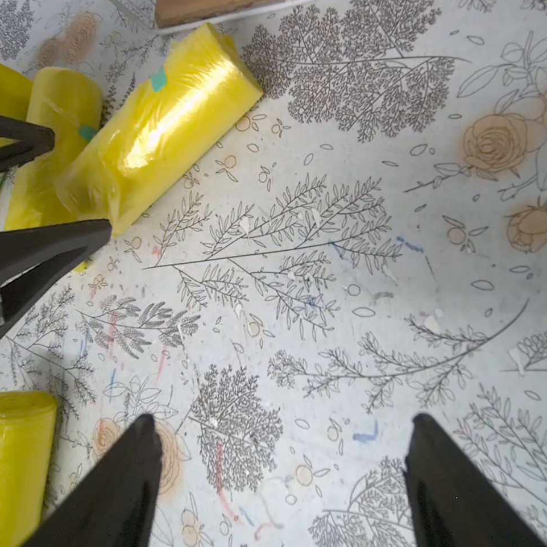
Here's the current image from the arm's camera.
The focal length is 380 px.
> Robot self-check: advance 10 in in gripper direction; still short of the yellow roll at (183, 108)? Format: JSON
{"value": false}
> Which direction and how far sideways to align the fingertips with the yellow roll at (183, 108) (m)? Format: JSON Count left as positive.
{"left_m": 0.06}
